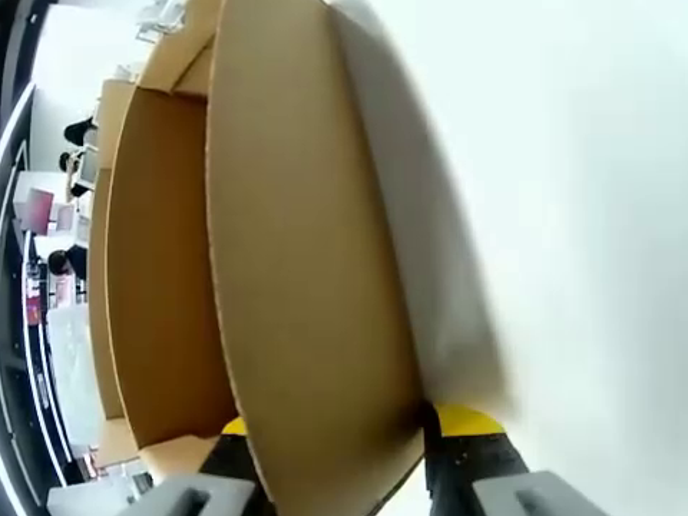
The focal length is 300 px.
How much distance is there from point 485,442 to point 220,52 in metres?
0.15

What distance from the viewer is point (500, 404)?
0.324 ft

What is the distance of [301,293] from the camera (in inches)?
3.44

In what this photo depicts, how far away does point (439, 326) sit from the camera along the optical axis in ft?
0.39

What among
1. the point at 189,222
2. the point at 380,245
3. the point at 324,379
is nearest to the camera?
the point at 324,379

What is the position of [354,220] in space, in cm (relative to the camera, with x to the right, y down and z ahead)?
(0.4, -1.5, 12.1)

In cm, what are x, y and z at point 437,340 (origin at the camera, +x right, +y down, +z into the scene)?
(3.9, 3.4, 11.9)

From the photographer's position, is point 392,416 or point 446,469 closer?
point 446,469

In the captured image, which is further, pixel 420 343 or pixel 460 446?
pixel 420 343

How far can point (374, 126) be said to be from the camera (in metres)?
0.14

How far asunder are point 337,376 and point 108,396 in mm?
304

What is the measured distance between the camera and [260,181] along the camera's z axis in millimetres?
86

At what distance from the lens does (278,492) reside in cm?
5.9

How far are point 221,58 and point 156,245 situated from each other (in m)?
0.16

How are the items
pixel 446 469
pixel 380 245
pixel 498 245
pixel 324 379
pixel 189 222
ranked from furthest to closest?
1. pixel 189 222
2. pixel 380 245
3. pixel 498 245
4. pixel 324 379
5. pixel 446 469

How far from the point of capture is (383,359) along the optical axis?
0.365 feet

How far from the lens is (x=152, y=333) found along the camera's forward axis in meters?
0.17

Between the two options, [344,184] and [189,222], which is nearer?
[344,184]

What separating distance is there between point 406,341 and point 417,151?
0.08 meters

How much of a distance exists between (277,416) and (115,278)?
6.70 inches

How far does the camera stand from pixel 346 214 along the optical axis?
11.7 cm

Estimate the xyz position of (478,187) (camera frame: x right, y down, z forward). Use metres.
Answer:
(0.053, -0.029, 0.111)

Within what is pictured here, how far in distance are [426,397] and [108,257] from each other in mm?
213
